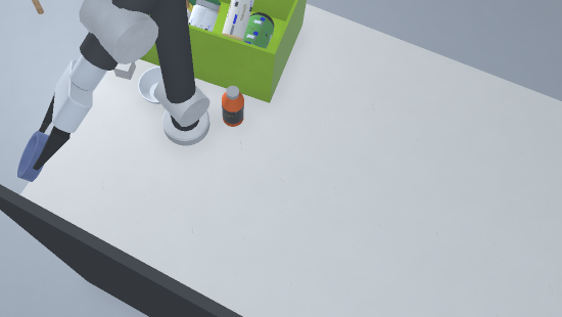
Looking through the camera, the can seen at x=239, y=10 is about one hundred twenty-nine centimetres away.
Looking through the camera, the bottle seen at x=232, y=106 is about one hundred thirty centimetres away.
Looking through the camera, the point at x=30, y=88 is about two hundred thirty-one centimetres away.
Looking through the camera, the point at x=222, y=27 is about one hundred fifty centimetres away.
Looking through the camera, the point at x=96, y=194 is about one hundred twenty-nine centimetres away.
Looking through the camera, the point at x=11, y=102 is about two hundred twenty-eight centimetres away.
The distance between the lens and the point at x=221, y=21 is one hundred fifty-one centimetres.
